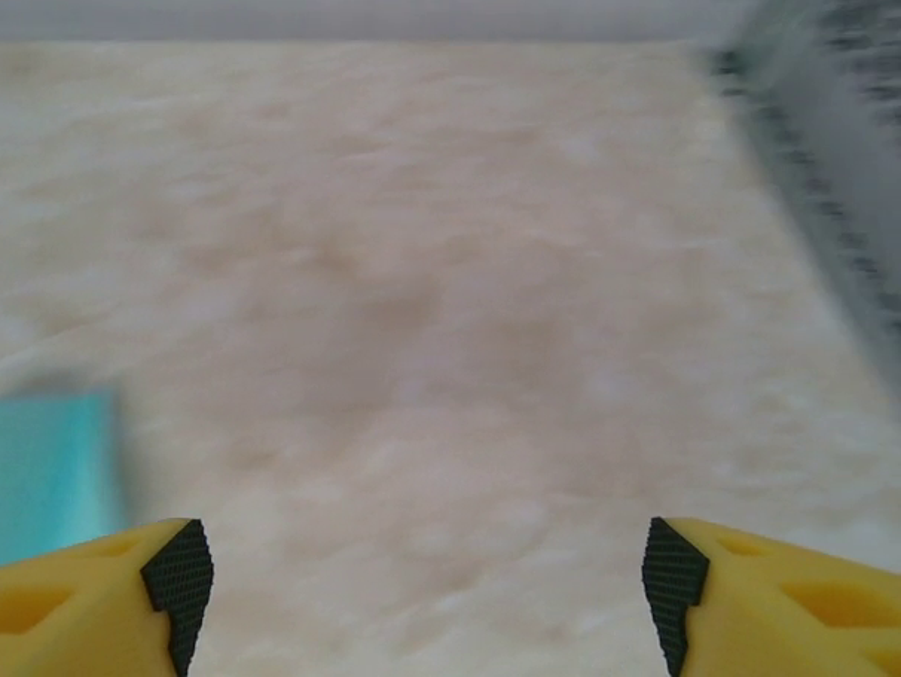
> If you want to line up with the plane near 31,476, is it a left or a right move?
left
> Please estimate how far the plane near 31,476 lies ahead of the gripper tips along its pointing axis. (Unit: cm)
15.3 centimetres
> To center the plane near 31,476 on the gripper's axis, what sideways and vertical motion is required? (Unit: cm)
19.0 centimetres left, 11.5 centimetres down
